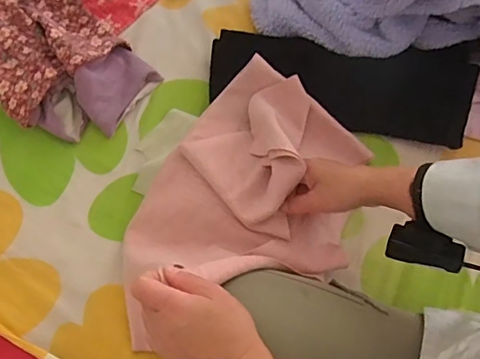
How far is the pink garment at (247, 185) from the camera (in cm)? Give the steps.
Edges: (336, 121), (131, 342)
True size: about 34.9 cm
Size in pixels = sqrt((336 - 131)^2 + (342 - 121)^2) = 301 px
Focal length: about 480 px
Distance = focal length * true size / size in pixels = 480 * 34.9 / 301 = 55.7 cm
